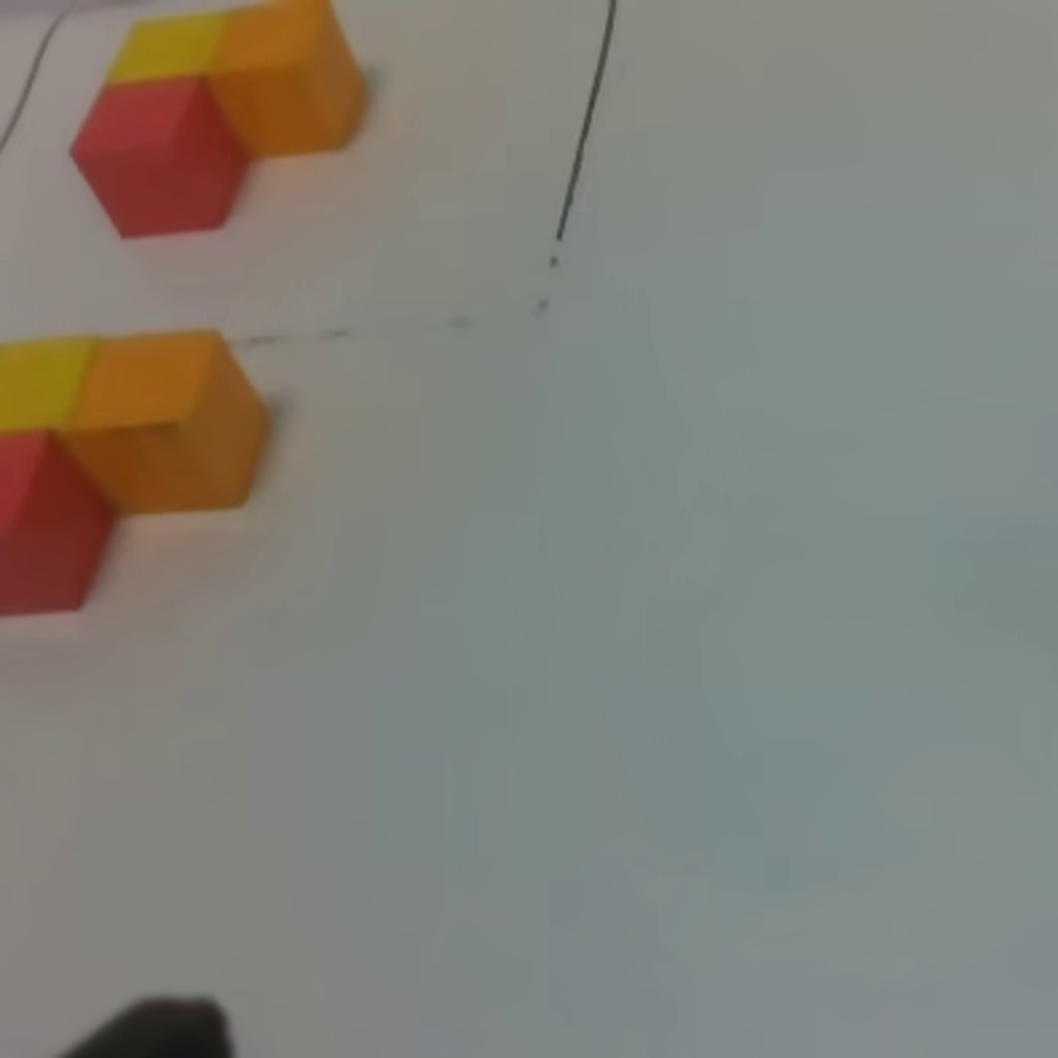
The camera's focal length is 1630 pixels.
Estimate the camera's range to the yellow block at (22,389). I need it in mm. 502 mm
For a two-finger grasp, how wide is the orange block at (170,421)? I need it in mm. 63 mm
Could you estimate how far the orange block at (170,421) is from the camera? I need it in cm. 48 cm
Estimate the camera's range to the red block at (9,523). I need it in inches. 18 in
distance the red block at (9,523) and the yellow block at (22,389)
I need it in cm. 5 cm
